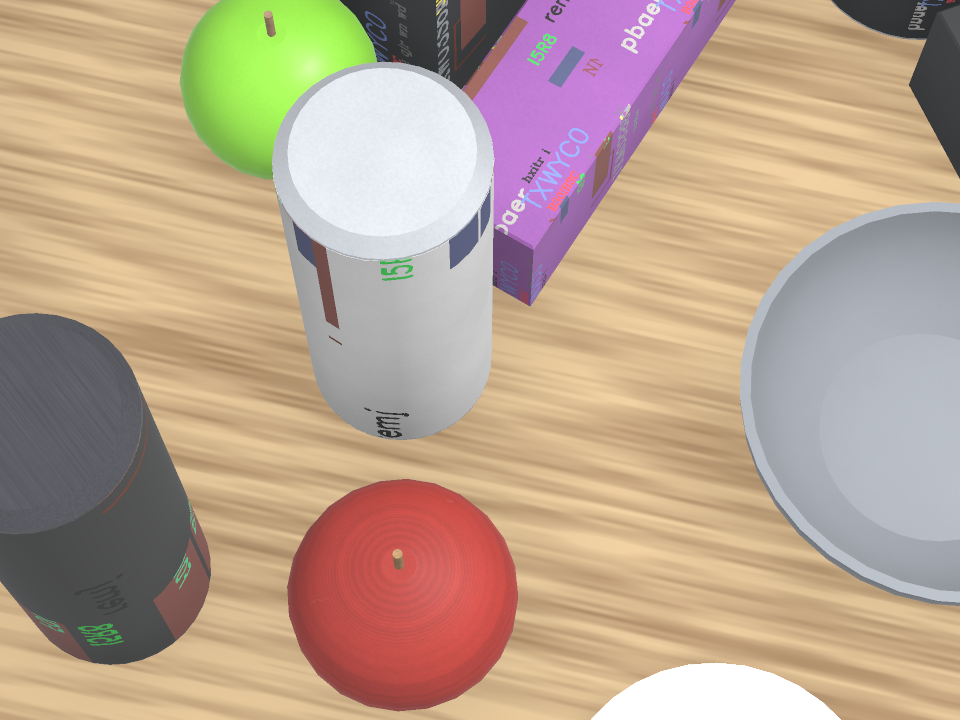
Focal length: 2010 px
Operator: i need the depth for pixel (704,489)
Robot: About 58.7 cm.
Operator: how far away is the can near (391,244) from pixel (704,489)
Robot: I'd say 15.9 cm.
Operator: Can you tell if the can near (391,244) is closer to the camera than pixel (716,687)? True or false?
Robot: true
